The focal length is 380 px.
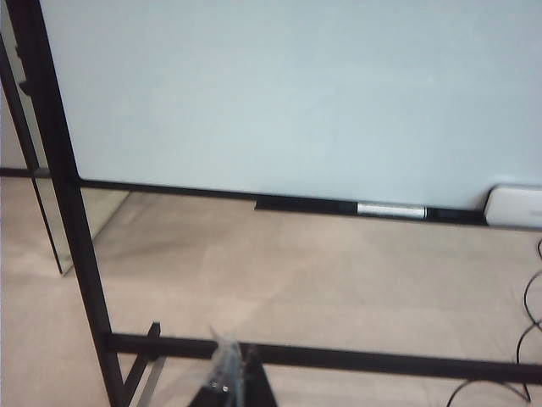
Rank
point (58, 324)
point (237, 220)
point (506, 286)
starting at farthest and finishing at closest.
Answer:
1. point (237, 220)
2. point (506, 286)
3. point (58, 324)

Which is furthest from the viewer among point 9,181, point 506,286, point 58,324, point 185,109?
point 9,181

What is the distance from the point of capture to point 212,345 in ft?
2.660

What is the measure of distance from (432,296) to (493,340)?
0.243 m

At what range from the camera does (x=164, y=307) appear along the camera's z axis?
1360mm

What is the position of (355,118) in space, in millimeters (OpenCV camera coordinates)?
(112, -125, 559)

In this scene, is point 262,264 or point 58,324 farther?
point 262,264

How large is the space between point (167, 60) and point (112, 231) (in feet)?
4.614

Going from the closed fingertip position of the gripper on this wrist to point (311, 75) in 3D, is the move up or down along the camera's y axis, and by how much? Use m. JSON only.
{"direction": "up", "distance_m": 0.218}

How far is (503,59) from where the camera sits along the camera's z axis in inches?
20.01

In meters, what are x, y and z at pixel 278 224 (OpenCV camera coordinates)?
(-0.001, 0.096, 1.860)

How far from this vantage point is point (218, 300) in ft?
4.575

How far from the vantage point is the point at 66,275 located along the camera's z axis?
4.889 ft

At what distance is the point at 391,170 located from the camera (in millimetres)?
594

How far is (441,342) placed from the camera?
126.3 cm

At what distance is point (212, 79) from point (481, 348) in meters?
1.208

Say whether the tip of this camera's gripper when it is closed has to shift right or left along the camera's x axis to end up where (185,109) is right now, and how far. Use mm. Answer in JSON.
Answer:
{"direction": "left", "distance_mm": 129}

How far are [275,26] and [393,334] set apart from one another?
3.593 feet

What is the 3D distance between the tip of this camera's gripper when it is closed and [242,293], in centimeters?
137.3

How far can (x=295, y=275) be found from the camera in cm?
153.0

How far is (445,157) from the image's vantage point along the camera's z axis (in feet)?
1.897

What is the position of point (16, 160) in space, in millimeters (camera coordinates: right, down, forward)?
(-1469, -246, 2165)

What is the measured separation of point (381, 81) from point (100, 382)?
1.089 metres

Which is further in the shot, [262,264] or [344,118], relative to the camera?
[262,264]

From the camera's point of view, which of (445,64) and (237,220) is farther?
(237,220)

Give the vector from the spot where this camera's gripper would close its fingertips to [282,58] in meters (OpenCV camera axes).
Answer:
(0.015, -0.238, 0.432)

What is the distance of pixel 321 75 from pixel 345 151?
11.7 centimetres
